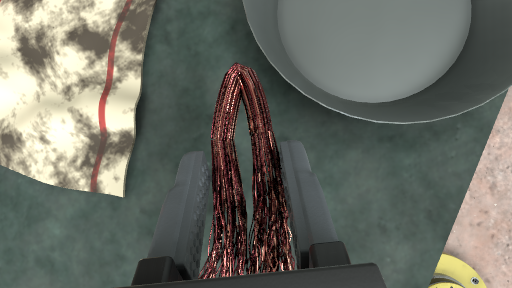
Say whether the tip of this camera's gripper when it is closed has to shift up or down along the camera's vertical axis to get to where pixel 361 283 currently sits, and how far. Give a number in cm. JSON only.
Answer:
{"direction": "down", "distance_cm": 2.4}

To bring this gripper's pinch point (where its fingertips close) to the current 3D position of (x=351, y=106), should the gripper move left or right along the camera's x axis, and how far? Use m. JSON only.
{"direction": "right", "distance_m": 0.080}

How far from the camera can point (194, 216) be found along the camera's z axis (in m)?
0.098

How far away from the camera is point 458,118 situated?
0.231 metres

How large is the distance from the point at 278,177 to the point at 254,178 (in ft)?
0.040

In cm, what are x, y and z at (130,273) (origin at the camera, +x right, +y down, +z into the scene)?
(-11.3, 11.7, 24.5)

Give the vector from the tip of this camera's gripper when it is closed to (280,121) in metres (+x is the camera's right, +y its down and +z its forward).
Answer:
(0.028, -0.027, 0.114)

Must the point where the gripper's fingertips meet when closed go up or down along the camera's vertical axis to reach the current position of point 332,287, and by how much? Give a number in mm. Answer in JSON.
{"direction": "down", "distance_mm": 25}

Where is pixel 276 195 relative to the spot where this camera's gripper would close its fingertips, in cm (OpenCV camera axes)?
(1.5, 1.7, -0.2)

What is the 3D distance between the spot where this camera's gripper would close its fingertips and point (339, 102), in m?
0.117

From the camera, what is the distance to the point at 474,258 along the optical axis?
3.279 feet

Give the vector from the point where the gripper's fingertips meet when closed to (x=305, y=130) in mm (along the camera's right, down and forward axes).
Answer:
(50, -19, 111)

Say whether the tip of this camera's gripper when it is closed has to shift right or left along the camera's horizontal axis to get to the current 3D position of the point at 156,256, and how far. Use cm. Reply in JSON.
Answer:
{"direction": "left", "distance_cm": 2.5}

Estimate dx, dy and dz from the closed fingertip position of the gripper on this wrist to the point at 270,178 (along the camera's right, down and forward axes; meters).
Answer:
(0.012, 0.009, -0.006)

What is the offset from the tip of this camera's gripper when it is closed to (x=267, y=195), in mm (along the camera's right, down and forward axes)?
(11, 17, -4)

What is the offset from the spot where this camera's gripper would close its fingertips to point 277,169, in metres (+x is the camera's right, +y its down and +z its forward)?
(0.016, 0.005, -0.005)

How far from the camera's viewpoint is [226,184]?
0.412 ft

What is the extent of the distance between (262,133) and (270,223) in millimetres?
41

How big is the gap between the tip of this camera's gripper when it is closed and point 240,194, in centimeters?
1.7

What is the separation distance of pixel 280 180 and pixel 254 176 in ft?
0.045
